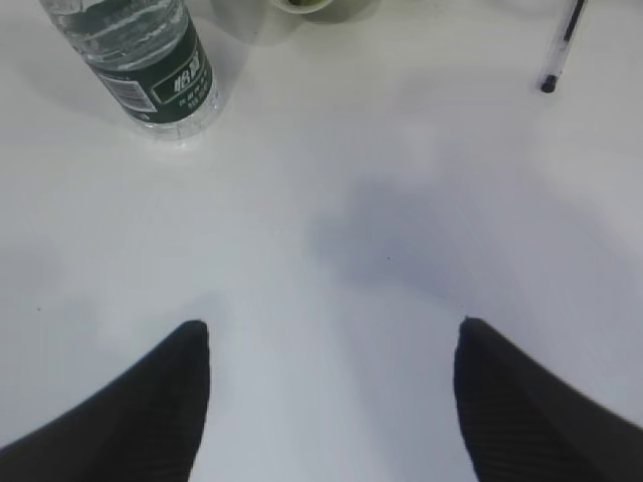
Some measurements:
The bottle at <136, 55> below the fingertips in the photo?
No
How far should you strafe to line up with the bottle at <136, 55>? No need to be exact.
91mm left
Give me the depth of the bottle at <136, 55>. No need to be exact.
About 234mm
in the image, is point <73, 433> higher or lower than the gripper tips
Lower
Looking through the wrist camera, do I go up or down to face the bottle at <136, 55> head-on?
Up
